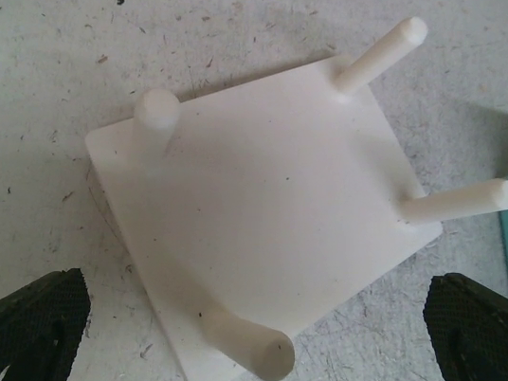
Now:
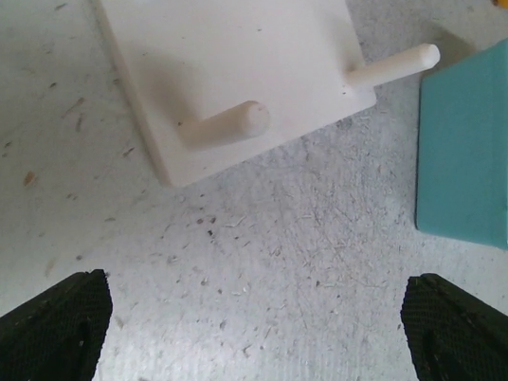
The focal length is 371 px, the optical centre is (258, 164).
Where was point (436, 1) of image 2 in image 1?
[496, 85]
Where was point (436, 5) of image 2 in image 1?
[497, 90]
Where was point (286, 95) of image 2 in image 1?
[328, 249]
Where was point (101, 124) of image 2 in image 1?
[114, 322]
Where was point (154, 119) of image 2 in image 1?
[168, 317]
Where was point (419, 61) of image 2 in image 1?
[492, 203]
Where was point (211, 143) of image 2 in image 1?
[232, 359]
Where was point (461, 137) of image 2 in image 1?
out of view
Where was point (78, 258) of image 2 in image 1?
out of view
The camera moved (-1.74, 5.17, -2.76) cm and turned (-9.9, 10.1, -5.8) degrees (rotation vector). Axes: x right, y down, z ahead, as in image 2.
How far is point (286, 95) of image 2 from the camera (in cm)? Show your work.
Match in image 1: (328, 249)
Lens distortion: small
Without the rotation = (328, 249) rotated by (9.9, -10.1, 5.8) degrees = (255, 186)
Disparity in y = 186 - 95 = 91 px
Pixels from centre = 186 - 164 = 22 px
Depth = (focal length * move down - pixels from centre * move ahead) / disparity = (371 * 5.17 - 22 * (-2.76)) / 91 = (1918.07 - (-60.72)) / 91 = 1978.79 / 91 = 21.7 cm
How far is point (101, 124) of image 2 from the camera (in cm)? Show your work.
Match in image 1: (114, 322)
Lens distortion: small
Without the rotation = (114, 322) rotated by (9.9, -10.1, 5.8) degrees = (30, 243)
Disparity in y = 243 - 124 = 119 px
Pixels from centre = 243 - 164 = 79 px
Depth = (focal length * move down - pixels from centre * move ahead) / disparity = (371 * 5.17 - 79 * (-2.76)) / 119 = (1918.07 - (-218.04)) / 119 = 2136.11 / 119 = 18.0 cm
